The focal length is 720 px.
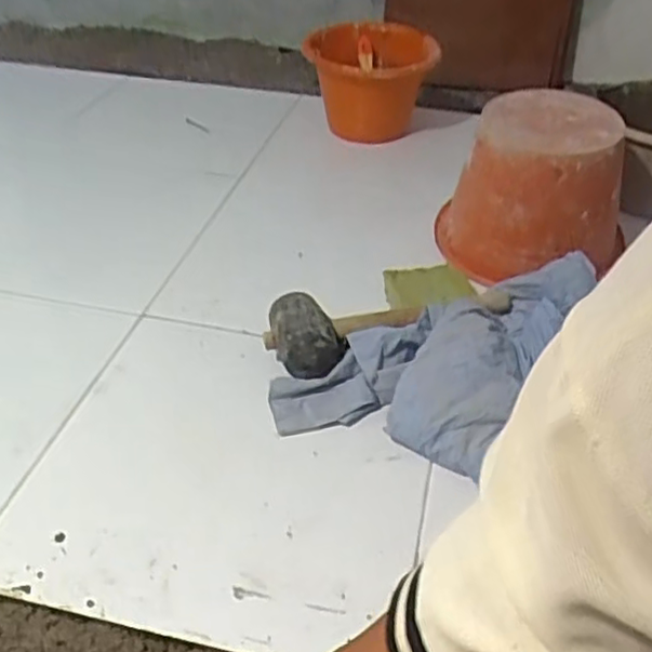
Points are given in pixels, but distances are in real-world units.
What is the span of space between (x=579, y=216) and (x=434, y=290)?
217 mm

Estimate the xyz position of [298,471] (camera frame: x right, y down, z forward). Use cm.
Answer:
(-2.8, 15.3, 76.2)

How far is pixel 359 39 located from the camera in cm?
149.7

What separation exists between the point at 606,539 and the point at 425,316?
2.252 feet

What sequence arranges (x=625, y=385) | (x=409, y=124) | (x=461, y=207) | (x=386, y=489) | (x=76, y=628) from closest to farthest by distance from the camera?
(x=625, y=385) → (x=76, y=628) → (x=386, y=489) → (x=461, y=207) → (x=409, y=124)

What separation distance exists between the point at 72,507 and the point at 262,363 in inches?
11.07

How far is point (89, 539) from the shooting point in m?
0.677

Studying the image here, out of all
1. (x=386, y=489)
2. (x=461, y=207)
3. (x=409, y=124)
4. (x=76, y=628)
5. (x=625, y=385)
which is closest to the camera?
(x=625, y=385)

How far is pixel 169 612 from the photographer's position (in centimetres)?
63.7

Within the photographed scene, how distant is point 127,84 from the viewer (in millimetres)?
1951

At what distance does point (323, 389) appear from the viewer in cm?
84.4

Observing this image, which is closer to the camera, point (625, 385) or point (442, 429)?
point (625, 385)

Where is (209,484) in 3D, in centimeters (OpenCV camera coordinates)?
(-11.9, 16.2, 74.1)

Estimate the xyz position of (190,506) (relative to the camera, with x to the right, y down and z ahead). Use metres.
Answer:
(-0.134, 0.179, 0.719)

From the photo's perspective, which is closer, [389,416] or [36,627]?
[36,627]

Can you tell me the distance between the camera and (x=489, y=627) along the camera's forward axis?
0.242 meters

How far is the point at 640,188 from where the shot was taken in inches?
47.26

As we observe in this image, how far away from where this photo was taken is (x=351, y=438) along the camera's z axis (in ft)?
2.626

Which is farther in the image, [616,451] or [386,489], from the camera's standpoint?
[386,489]

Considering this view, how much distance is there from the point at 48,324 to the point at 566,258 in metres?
0.681

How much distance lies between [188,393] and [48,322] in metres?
0.214

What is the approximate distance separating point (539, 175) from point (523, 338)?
0.787 feet

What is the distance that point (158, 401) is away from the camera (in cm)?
84.0
